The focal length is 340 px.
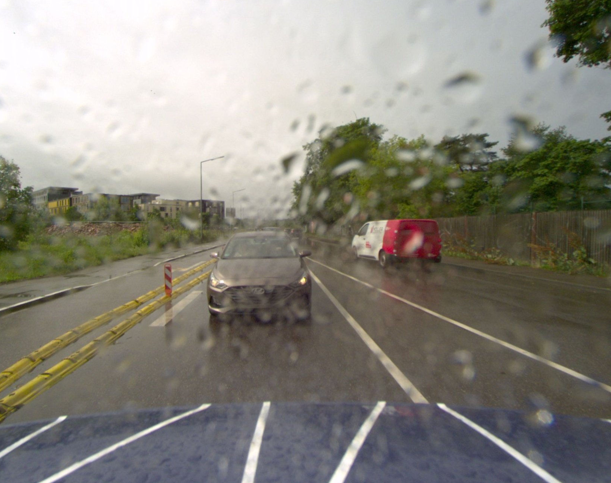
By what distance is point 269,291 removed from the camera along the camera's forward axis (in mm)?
5334

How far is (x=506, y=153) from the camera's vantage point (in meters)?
71.9

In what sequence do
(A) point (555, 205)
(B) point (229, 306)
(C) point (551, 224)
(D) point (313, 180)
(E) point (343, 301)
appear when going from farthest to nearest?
(A) point (555, 205), (D) point (313, 180), (C) point (551, 224), (E) point (343, 301), (B) point (229, 306)

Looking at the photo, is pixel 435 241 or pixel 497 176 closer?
pixel 435 241

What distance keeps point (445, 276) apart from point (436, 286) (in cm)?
251

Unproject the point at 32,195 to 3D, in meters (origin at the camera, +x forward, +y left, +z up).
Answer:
(17.43, 15.45, 2.56)

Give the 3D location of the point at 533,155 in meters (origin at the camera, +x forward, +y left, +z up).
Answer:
(61.11, -37.14, 14.37)

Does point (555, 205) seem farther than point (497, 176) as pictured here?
No

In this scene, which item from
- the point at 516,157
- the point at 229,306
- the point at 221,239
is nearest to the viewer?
the point at 229,306

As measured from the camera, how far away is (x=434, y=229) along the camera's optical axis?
1169cm

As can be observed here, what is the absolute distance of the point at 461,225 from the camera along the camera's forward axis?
18.4 metres

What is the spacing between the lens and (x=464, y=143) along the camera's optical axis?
74255 mm

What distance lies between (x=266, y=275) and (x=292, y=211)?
233ft

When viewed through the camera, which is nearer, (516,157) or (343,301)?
(343,301)

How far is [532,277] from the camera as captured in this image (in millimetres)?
11514

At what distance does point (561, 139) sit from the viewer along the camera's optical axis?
63.1 meters

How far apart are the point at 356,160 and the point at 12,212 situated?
85.0ft

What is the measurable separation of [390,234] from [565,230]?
539 centimetres

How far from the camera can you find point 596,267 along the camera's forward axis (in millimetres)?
11871

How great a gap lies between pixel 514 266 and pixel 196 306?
12.7m

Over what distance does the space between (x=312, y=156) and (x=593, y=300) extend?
39.9 meters

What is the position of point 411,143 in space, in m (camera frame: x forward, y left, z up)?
(25.22, -7.37, 6.99)

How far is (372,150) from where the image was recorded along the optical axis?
28.2 meters
